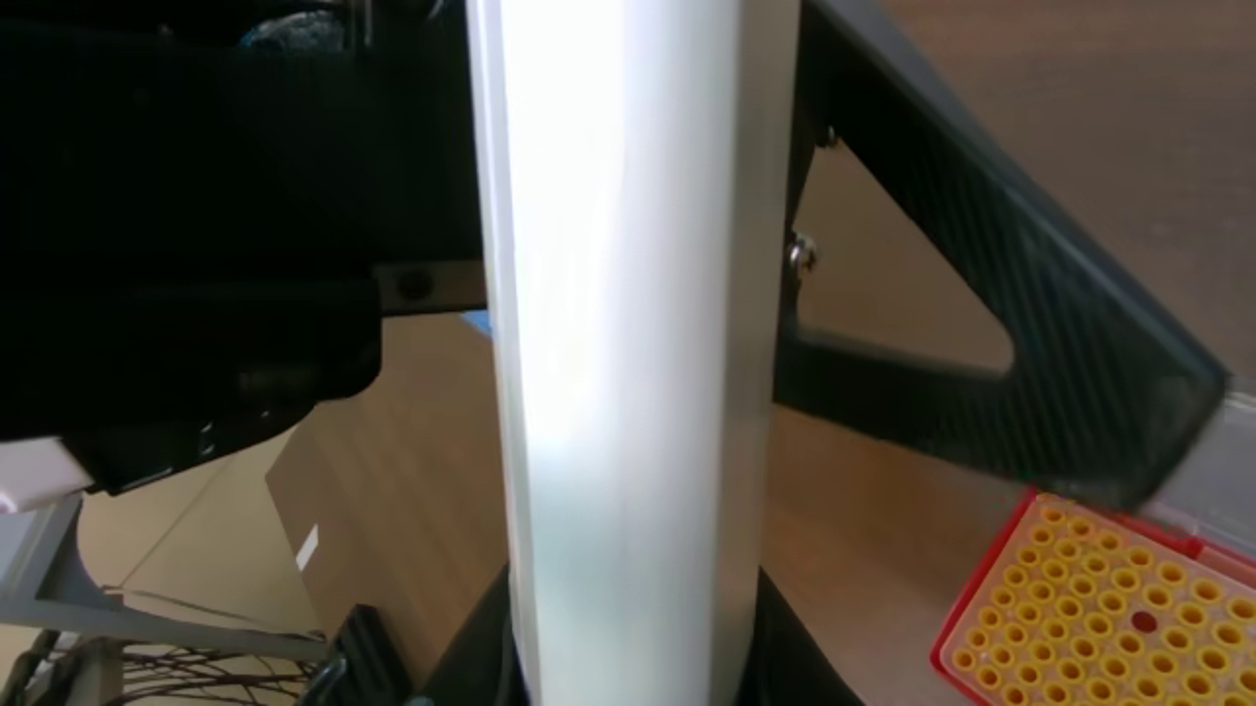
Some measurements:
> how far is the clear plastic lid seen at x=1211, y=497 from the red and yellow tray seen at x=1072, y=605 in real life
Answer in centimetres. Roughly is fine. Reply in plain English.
The straight-line distance between the red and yellow tray seen at x=1072, y=605 and the clear plastic lid seen at x=1211, y=497 is 9 centimeters.
